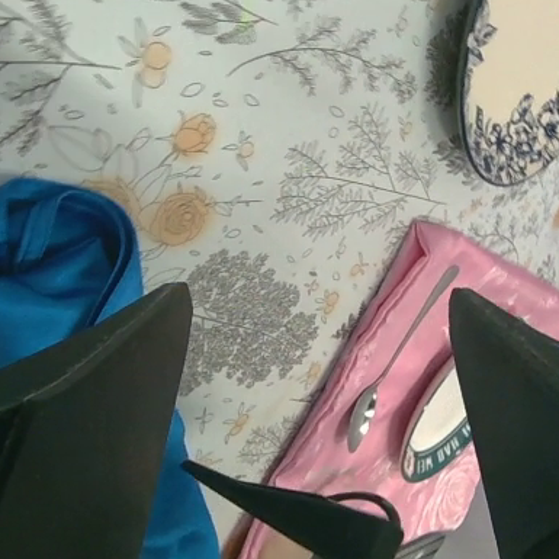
The side offset from the fingertips to the spoon works out to 0.03 m to the right.
The straight-line distance between the gripper tips and the napkin at (320, 465) is 0.34 m.
The distance separating the cloth at (38, 262) from the fingertips is 0.11 m.
